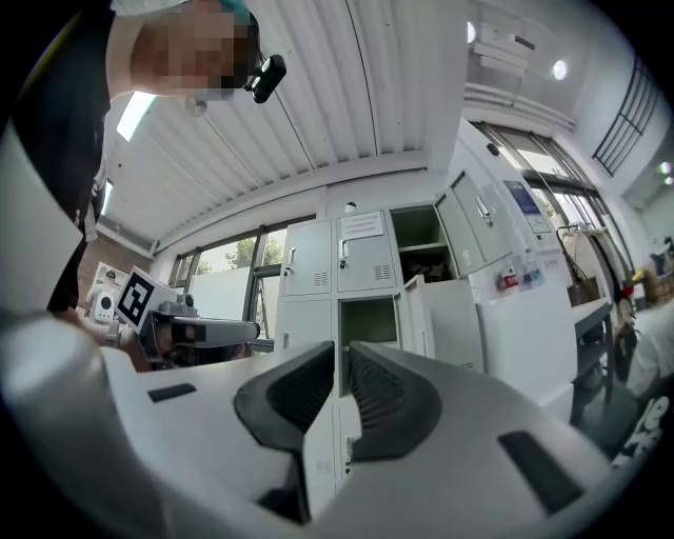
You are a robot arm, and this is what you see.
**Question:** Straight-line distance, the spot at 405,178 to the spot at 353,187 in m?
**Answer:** 0.56 m

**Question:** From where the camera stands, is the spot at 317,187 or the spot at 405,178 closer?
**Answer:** The spot at 405,178

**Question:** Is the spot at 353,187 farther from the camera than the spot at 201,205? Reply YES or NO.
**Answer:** NO

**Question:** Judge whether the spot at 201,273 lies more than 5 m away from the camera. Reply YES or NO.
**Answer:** NO

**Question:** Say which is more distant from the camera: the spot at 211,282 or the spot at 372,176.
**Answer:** The spot at 211,282

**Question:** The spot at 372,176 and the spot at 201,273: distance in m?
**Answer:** 3.30 m

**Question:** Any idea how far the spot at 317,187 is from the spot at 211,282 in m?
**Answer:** 2.30 m

